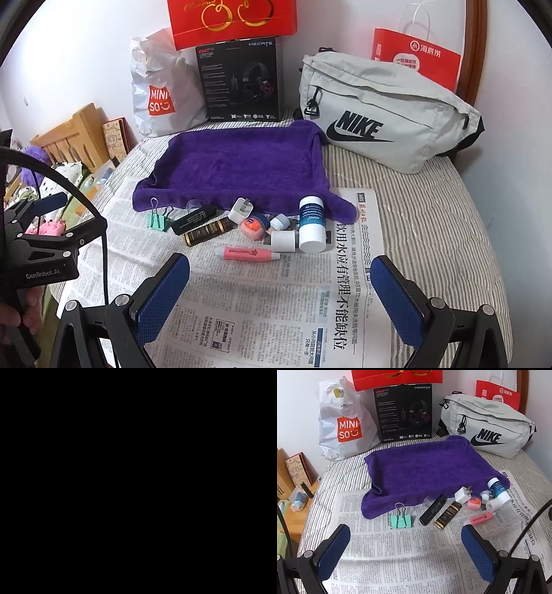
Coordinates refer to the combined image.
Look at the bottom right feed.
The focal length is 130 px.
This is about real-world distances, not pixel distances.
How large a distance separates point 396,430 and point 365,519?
36.2 centimetres

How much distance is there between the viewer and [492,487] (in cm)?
29.9

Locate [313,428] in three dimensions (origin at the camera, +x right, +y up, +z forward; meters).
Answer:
(-0.500, 0.279, 0.485)

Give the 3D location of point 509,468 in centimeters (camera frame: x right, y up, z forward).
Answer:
(34.3, 5.1, 38.9)

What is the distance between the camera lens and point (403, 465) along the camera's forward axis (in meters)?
0.405

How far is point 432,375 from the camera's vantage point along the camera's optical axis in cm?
35.1

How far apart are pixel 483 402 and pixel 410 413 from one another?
0.285 metres

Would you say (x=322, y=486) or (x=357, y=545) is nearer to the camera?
(x=357, y=545)

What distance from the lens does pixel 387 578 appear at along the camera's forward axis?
0.182 metres

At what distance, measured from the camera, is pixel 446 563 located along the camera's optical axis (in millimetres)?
200

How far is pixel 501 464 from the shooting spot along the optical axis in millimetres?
410

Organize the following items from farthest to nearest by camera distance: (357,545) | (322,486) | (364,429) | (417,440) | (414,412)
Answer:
(417,440), (414,412), (364,429), (322,486), (357,545)

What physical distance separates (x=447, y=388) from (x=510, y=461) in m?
0.403

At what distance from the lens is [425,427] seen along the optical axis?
0.504 metres

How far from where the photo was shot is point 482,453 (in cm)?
45.1

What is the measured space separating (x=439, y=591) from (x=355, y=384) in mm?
600

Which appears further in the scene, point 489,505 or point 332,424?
point 332,424

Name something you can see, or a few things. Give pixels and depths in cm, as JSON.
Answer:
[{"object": "wooden bedside table", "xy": [293, 516], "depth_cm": 46.0}, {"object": "grey Nike pouch", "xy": [488, 427], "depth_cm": 39.6}, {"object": "small red paper bag", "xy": [497, 396], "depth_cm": 40.7}, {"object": "white plug", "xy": [462, 496], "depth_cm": 28.2}, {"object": "black stick", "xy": [432, 509], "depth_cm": 27.3}, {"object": "black headset box", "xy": [405, 412], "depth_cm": 44.6}]
